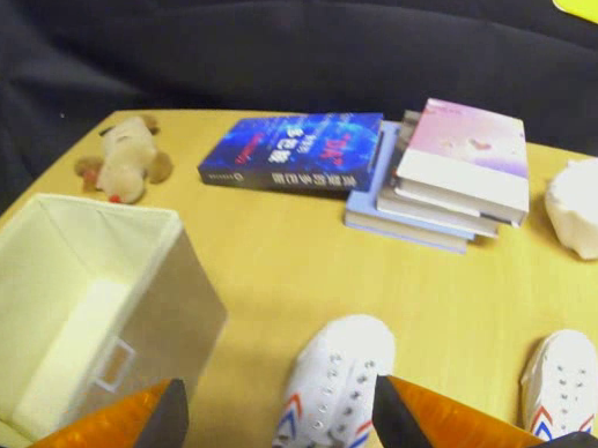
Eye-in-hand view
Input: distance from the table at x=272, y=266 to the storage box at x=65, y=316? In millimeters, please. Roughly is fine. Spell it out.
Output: Two hundred seventy-three millimetres
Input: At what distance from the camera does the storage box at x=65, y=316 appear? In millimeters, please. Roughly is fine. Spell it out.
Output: Three hundred ninety-three millimetres
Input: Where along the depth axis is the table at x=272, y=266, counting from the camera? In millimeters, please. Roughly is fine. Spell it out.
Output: Four hundred fifty-five millimetres
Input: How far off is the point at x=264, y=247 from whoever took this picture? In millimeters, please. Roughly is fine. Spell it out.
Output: Four hundred seventy-nine millimetres
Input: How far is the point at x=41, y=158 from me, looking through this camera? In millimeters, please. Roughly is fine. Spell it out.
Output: Nine hundred forty millimetres
